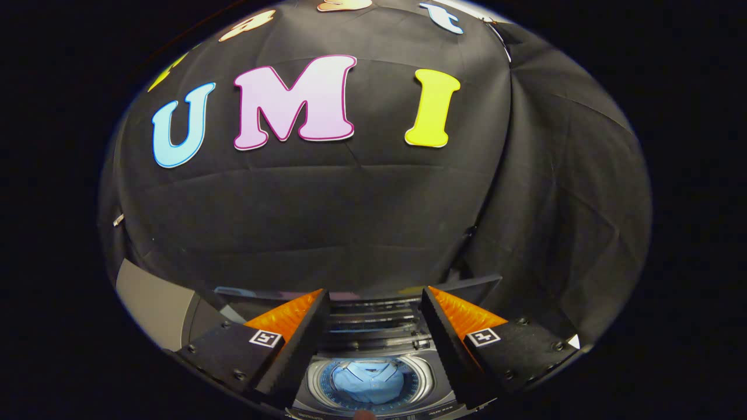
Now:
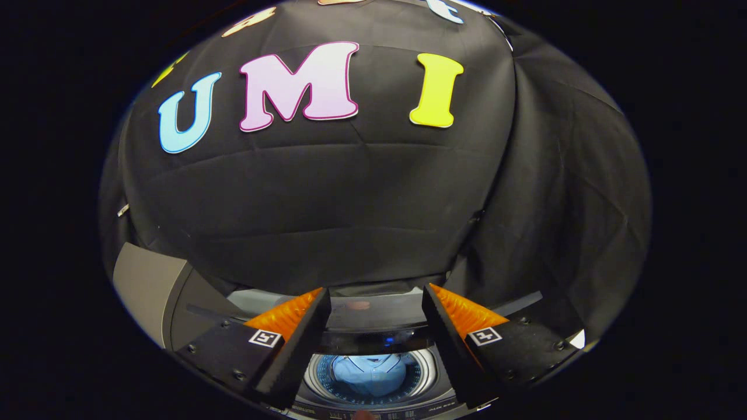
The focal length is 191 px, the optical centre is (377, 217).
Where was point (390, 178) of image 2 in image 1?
[384, 199]
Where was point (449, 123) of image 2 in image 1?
[444, 143]
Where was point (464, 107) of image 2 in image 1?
[459, 125]
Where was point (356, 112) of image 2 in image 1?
[352, 133]
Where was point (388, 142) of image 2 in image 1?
[383, 163]
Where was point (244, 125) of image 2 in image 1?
[238, 143]
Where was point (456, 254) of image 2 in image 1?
[448, 268]
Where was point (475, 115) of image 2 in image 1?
[470, 133]
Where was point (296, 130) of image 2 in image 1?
[291, 150]
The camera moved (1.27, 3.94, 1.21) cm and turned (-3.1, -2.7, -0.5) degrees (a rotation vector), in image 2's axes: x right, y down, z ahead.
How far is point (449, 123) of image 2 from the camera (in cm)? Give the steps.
Same point in image 1: (444, 143)
Lens distortion: too large to triangulate
Depth by eye ≈ 49.3 cm
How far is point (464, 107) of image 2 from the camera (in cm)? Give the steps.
Same point in image 1: (459, 125)
Lens distortion: too large to triangulate
Depth by eye ≈ 45.4 cm
